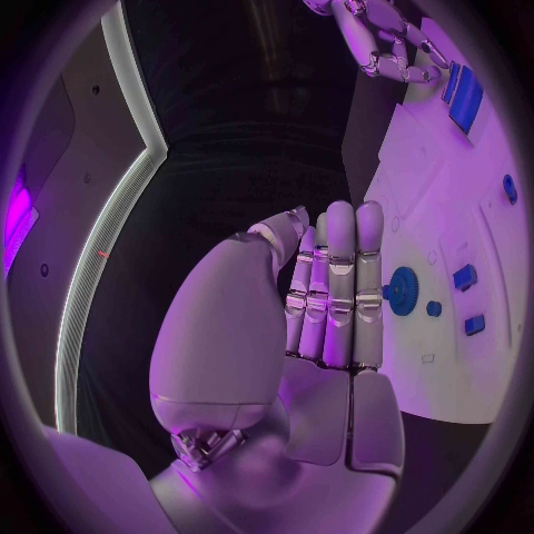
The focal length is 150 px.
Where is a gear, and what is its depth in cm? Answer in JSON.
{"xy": [403, 292], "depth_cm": 16.2}
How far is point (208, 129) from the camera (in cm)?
107.1
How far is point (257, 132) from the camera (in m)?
1.012
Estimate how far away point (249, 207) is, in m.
0.866
